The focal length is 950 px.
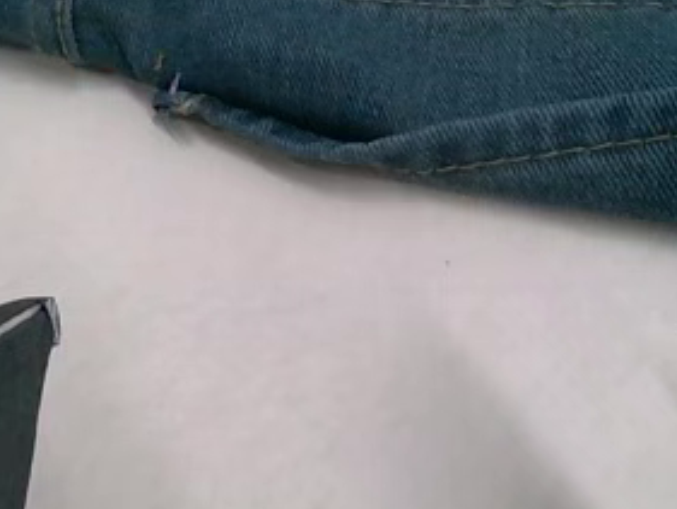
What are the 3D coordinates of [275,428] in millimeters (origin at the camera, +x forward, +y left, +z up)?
(149, 10, -27)

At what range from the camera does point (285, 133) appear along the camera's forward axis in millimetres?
180

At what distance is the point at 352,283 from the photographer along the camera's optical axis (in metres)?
0.16

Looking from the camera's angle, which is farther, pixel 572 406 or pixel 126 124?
pixel 126 124

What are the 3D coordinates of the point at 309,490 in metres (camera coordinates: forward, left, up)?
(0.142, 0.004, -0.035)

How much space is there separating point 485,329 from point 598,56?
5.3 cm

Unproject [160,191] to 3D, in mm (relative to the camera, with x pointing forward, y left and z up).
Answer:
(184, 35, 12)

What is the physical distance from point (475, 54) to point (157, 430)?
86mm

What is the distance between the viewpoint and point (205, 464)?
0.15 meters

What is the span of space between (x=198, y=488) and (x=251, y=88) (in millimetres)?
78

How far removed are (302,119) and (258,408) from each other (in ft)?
0.19

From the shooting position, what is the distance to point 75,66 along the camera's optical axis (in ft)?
0.68

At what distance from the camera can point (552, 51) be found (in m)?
0.17

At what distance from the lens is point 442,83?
0.557 ft

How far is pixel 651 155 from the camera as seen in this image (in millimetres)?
152

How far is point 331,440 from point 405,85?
0.215 feet

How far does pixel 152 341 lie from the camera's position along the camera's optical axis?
16.3cm

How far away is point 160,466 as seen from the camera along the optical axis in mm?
148

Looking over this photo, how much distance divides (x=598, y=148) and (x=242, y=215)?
0.07 meters
